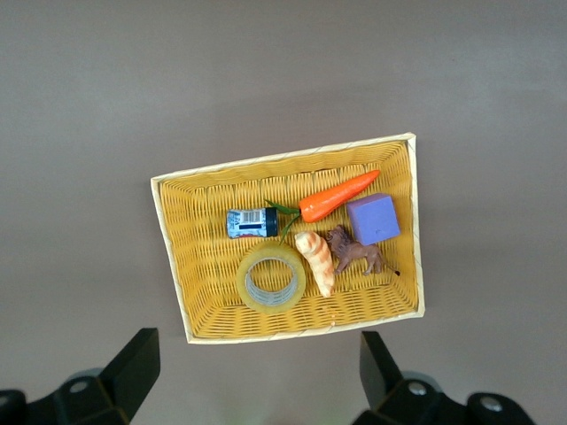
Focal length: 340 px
- What is the vector from the point where the gripper's fingertips close together to the toy carrot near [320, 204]? Camera axes: x right, y down, z forward. Unit: centimeters.
= 6.5, -7.5, 37.7
- Give the tape's location relative to the fingertip point as (x, y, z) in centimeters; axes follow the camera with x right, y down, z forward.
= -2.4, 8.3, 39.5
